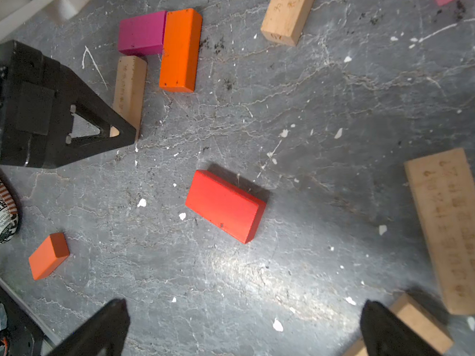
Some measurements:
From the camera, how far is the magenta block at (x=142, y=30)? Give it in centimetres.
22.1cm
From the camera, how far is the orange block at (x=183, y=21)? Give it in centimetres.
20.1cm
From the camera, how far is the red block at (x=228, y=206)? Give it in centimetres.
17.8cm
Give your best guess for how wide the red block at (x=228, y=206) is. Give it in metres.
0.031m
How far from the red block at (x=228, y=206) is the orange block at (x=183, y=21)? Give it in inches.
5.8in
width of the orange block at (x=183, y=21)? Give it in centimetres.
3.1cm
